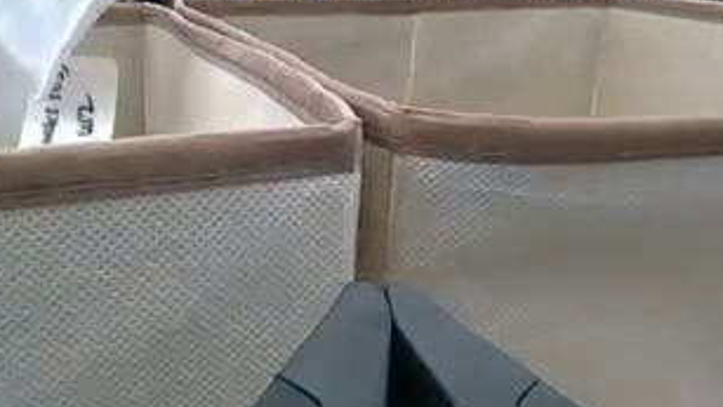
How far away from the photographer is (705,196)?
181 mm

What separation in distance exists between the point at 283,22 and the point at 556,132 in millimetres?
315

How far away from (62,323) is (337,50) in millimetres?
359

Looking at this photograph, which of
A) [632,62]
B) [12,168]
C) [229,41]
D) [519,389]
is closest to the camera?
[519,389]

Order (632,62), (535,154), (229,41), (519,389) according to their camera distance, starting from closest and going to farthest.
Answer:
(519,389) → (535,154) → (229,41) → (632,62)

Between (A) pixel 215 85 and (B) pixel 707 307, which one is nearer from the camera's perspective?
(B) pixel 707 307

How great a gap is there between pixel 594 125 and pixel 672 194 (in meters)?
0.027

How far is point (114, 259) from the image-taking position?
0.133 metres

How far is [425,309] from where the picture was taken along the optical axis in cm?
9.7

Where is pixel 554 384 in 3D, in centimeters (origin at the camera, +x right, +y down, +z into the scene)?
(4.7, 4.5, 19.1)

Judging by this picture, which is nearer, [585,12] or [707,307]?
[707,307]

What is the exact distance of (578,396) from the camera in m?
0.195

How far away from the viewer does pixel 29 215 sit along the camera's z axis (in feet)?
0.409

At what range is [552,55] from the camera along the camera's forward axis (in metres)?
0.522

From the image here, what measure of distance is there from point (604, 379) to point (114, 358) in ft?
0.400

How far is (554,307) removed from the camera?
7.16 inches

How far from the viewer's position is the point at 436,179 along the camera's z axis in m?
0.163

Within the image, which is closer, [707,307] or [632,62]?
[707,307]

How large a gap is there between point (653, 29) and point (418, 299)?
0.439 metres

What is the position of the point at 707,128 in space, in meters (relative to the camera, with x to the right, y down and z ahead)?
(0.077, -0.017, 0.176)

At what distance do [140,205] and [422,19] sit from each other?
37.9 cm

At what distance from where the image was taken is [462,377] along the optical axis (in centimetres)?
7.6

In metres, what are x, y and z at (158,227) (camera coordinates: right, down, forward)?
(-0.037, 0.004, 0.135)
